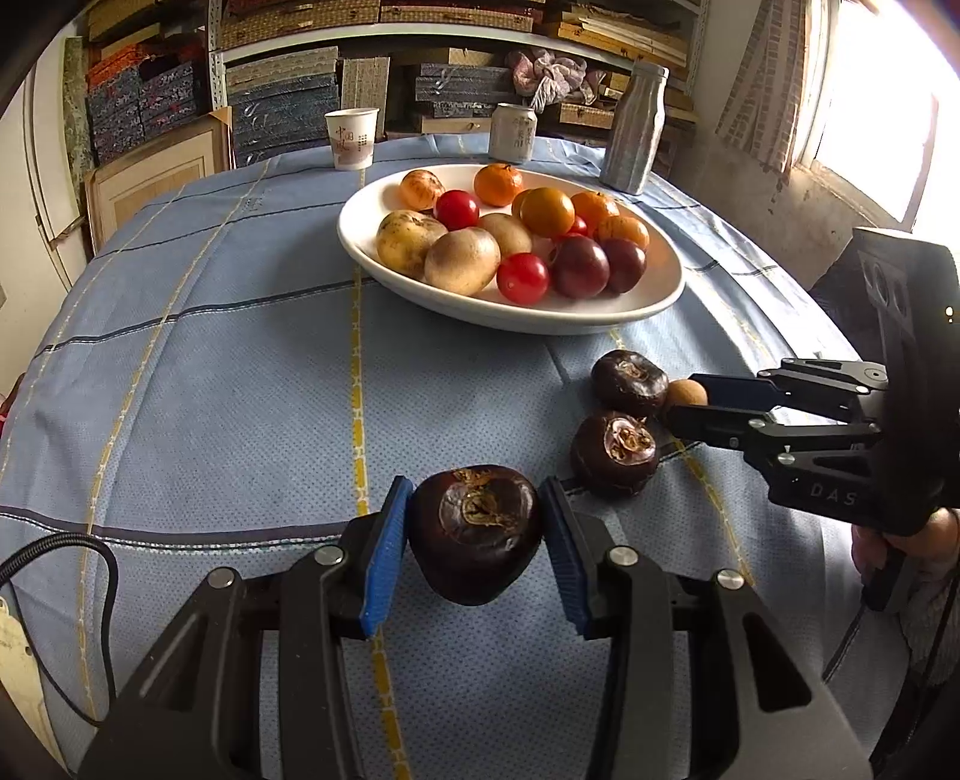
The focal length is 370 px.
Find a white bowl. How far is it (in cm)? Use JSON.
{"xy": [555, 315], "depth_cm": 16.5}
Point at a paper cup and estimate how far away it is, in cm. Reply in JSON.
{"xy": [351, 128], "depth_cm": 35.5}
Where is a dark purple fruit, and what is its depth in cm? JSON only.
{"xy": [474, 526], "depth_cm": 10.3}
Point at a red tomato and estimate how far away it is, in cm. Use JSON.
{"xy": [521, 275], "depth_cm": 19.5}
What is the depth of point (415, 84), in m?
0.921
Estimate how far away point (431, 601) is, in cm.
11.7
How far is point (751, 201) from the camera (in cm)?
105.6
